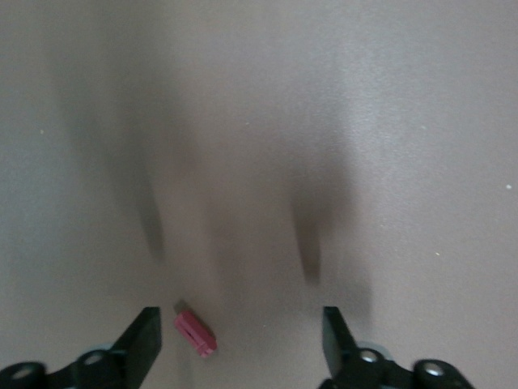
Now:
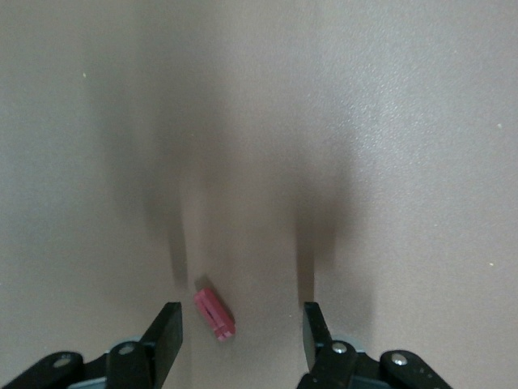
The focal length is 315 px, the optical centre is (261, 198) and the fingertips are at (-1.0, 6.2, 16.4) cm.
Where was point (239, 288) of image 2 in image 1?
[218, 302]
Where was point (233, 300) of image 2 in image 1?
[212, 316]
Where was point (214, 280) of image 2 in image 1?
[192, 302]
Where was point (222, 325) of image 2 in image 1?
[203, 343]
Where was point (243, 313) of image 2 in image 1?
[223, 327]
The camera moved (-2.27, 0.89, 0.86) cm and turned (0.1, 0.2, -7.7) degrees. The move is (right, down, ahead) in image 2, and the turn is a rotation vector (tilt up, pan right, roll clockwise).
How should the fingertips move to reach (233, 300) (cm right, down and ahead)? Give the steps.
Match in image 1: (212, 316)
Lens distortion: small
With the camera's turn undone = (212, 316) rotated by (-0.1, -0.2, 7.7) degrees = (195, 309)
Disparity in x = 195 - 233 = -38 px
Pixels from centre = 195 - 261 = -66 px
Depth = (focal length × move right - pixels from centre × move ahead) / disparity = (315 × (-2.27) - (-66) × 0.86) / (-38) = (-715.05 - (-56.76)) / (-38) = -658.29 / (-38) = 17.3 cm
Right of the camera = (x - centre x) × depth / focal length = (233 - 261) × 17.3 / 315 = -1.5 cm
Down from the camera = (y - centre y) × depth / focal length = (300 - 198) × 17.3 / 315 = 5.6 cm
Offset = (right, down, depth) - fingertips = (-1.5, 5.6, 17.3) - (-1.0, 6.2, 16.4) = (-0.5, -0.6, 0.9) cm
Would the fingertips close on that exact spot? maybe
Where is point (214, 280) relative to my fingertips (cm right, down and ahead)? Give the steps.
Match in image 1: (192, 302)
Lens distortion: small
With the camera's turn undone = (192, 302) rotated by (-0.1, -0.2, 7.7) degrees = (177, 292)
Disparity in x = 177 - 214 = -37 px
Pixels from centre = 177 - 261 = -84 px
Depth = (focal length × move right - pixels from centre × move ahead) / disparity = (315 × (-2.27) - (-84) × 0.86) / (-37) = (-715.05 - (-72.24)) / (-37) = -642.81 / (-37) = 17.4 cm
Right of the camera = (x - centre x) × depth / focal length = (214 - 261) × 17.4 / 315 = -2.6 cm
Down from the camera = (y - centre y) × depth / focal length = (280 - 198) × 17.4 / 315 = 4.5 cm
Offset = (right, down, depth) - fingertips = (-2.6, 4.5, 17.4) - (-1.0, 6.2, 16.4) = (-1.6, -1.7, 1.0) cm
Would the fingertips close on that exact spot? maybe
